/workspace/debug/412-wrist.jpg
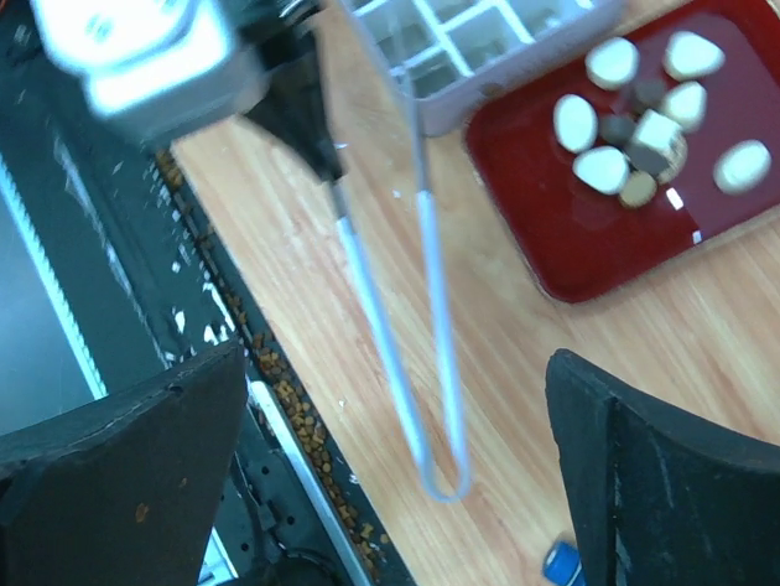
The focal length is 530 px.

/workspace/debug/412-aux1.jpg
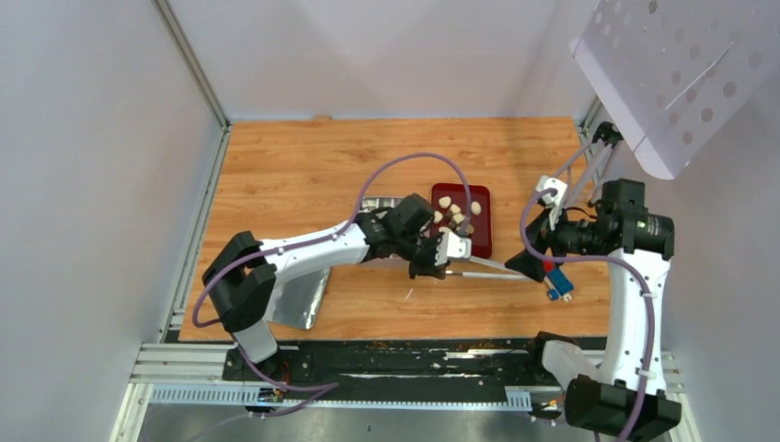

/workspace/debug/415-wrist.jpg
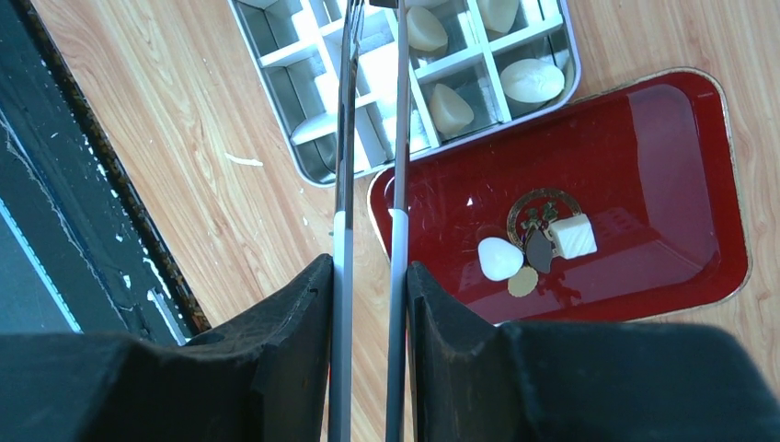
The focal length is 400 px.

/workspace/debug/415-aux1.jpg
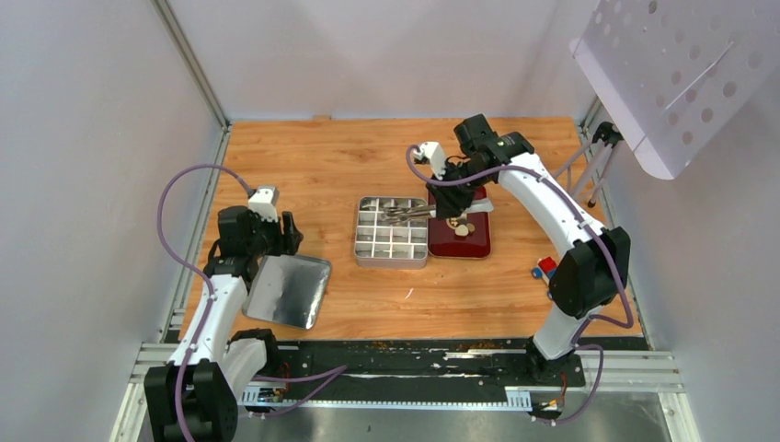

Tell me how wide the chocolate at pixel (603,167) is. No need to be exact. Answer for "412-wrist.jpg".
For the chocolate at pixel (603,167), the width is 4cm.

